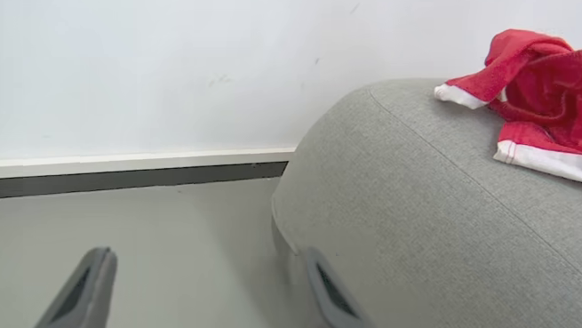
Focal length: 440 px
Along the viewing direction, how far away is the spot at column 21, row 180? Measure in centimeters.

The range from the camera to the spot at column 21, row 180 is 60.9 cm.

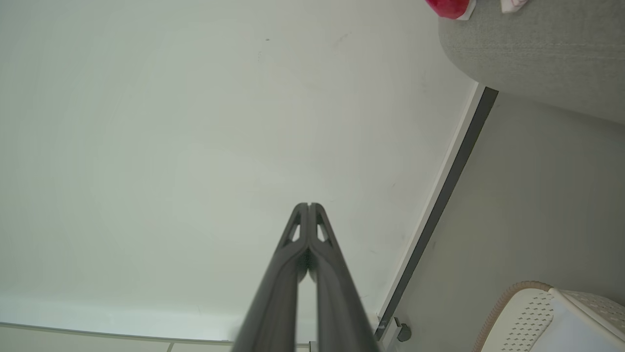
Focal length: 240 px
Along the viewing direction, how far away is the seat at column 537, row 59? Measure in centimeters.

The range from the camera to the seat at column 537, row 59 is 20.6 cm.

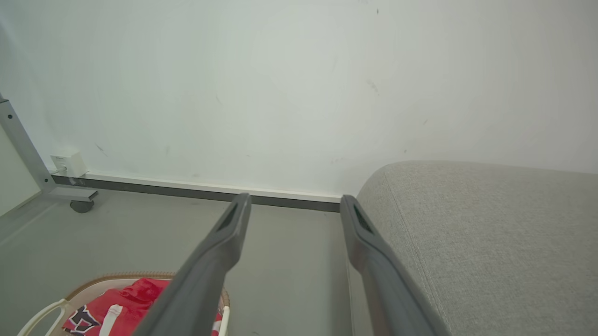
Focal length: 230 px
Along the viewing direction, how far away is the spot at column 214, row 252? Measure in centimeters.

The range from the camera to the spot at column 214, row 252 is 7.7 cm.

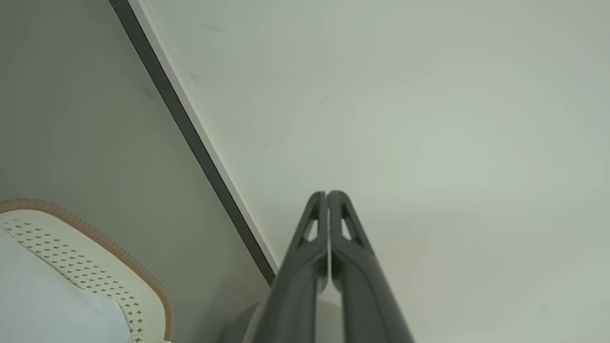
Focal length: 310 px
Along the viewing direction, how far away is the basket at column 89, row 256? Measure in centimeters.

The range from the camera to the basket at column 89, row 256 is 39.8 cm.

